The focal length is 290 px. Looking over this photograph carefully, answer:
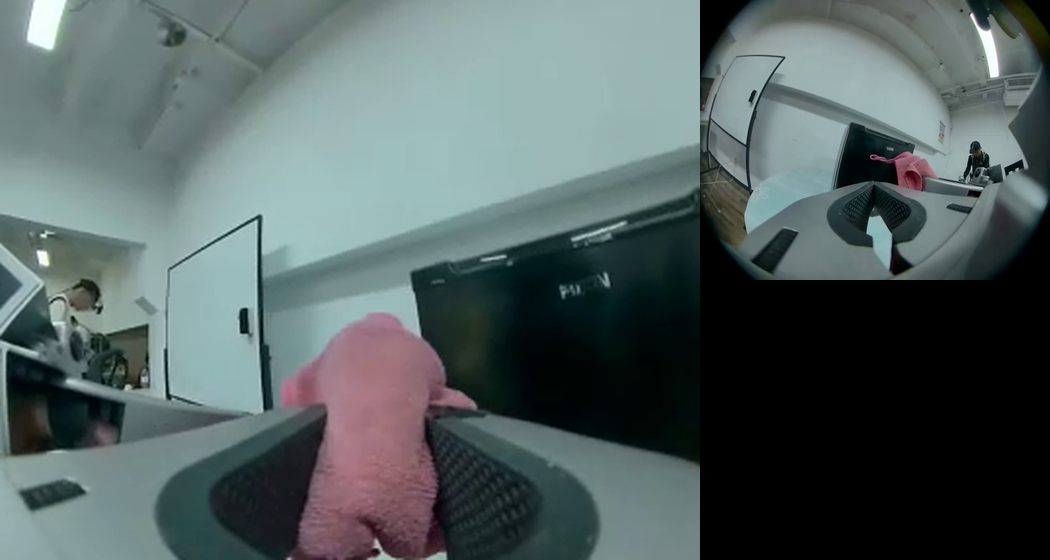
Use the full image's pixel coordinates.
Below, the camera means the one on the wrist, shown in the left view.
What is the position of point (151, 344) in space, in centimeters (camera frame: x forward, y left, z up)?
(264.0, 197.3, -65.2)

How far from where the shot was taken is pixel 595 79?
58.1cm

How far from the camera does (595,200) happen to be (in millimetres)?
686

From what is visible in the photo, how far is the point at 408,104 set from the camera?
3.286 feet

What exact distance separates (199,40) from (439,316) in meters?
2.254

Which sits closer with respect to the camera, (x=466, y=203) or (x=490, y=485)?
(x=490, y=485)

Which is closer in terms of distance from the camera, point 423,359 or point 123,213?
point 423,359

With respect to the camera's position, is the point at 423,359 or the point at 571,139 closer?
the point at 423,359

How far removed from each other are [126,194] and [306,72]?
2194 mm

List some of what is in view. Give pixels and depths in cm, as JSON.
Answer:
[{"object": "cloth", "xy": [371, 438], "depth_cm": 9.6}]

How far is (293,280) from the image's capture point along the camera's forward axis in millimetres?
1487

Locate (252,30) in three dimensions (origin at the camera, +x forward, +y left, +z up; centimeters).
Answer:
(151.5, 67.3, 161.0)

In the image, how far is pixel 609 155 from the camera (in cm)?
57.3

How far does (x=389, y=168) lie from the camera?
3.385ft

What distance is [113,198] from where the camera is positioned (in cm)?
235.4

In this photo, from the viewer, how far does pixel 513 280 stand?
28.9cm

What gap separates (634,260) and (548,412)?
0.177 meters

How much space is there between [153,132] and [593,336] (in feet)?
10.833
